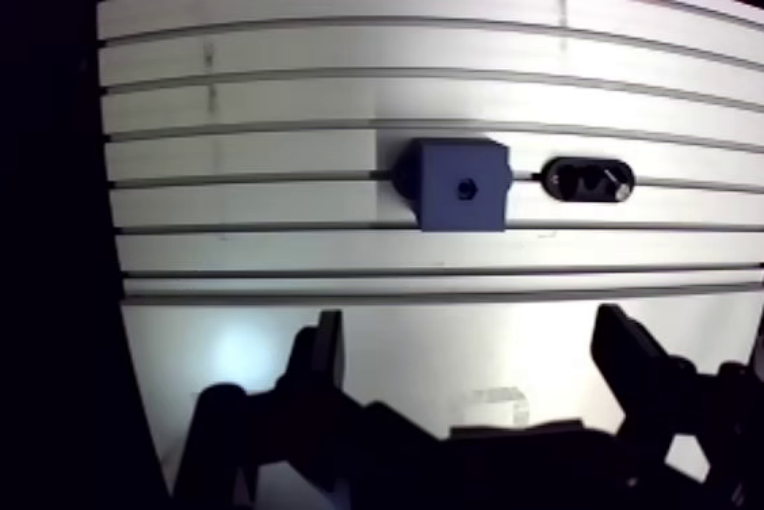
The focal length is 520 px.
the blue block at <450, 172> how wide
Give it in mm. It's about 79 millimetres across.
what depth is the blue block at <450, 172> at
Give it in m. Around 0.429 metres.
